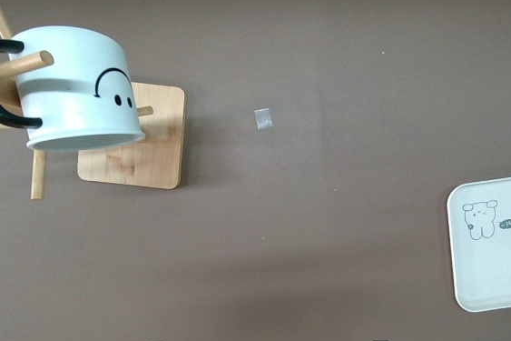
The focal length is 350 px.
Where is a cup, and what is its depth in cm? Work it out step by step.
Position in the image: (77, 90)
Edge pixels: (62, 26), (87, 149)
Size in pixels = sqrt((87 - 62)^2 + (149 - 26)^2) = 126 px
Real size: about 10.5 cm
Distance from the camera = focal length * real size / size in pixels = 350 * 10.5 / 126 = 29.2 cm
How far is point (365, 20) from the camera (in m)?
0.55
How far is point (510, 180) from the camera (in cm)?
57.7
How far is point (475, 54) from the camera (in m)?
0.56
